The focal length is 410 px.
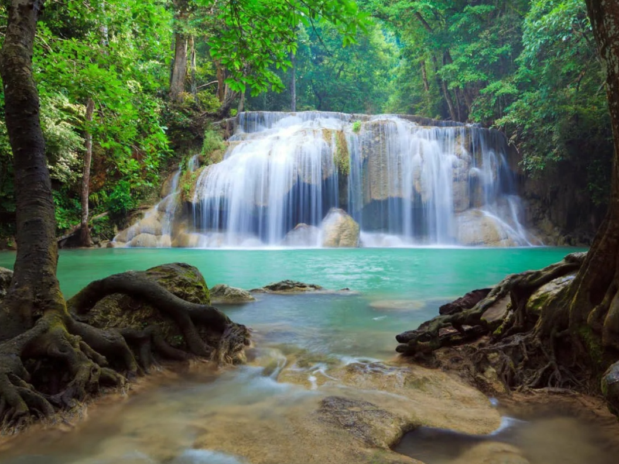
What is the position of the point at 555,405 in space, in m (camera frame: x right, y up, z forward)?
(1.73, -1.22, 2.86)

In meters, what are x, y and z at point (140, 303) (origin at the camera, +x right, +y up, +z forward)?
(-1.73, -0.73, 4.22)

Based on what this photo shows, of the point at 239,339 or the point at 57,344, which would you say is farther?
the point at 239,339

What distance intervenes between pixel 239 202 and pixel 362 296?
14971 millimetres

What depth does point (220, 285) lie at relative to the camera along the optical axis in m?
7.55

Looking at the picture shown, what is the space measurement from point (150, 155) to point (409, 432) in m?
6.04

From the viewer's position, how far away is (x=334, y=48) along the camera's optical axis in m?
40.4

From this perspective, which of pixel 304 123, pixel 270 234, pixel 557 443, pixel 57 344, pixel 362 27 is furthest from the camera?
pixel 304 123

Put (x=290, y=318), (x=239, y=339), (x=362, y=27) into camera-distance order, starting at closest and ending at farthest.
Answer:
(x=362, y=27) → (x=239, y=339) → (x=290, y=318)

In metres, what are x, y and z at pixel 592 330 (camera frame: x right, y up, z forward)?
(2.08, -0.73, 2.97)

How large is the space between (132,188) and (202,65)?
51.6ft

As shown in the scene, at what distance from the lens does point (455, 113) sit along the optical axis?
31130mm

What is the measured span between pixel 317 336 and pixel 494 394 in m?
2.22

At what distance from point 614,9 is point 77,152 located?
73.9ft

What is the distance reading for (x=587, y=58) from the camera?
17.2 m

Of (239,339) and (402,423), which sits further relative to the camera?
(239,339)

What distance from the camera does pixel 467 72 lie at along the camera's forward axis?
80.1 ft

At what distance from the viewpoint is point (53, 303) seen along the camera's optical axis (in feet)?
10.7

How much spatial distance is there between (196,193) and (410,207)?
1176 cm

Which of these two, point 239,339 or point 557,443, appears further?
point 239,339

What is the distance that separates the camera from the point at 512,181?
23.9 m

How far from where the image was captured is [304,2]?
3.75 metres

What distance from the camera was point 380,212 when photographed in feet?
75.5
